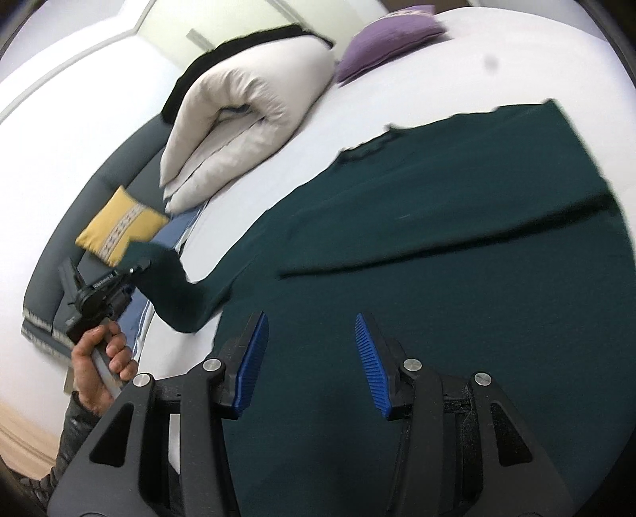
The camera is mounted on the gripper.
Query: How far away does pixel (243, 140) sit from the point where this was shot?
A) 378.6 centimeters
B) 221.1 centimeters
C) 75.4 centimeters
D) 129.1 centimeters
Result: C) 75.4 centimeters
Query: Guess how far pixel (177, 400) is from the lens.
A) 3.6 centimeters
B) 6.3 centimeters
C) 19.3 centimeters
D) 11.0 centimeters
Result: B) 6.3 centimeters
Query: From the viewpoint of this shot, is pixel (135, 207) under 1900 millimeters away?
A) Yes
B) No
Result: A) Yes
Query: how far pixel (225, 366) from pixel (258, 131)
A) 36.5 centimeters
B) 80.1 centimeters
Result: B) 80.1 centimeters
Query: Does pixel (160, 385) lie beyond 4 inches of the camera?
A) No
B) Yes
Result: A) No
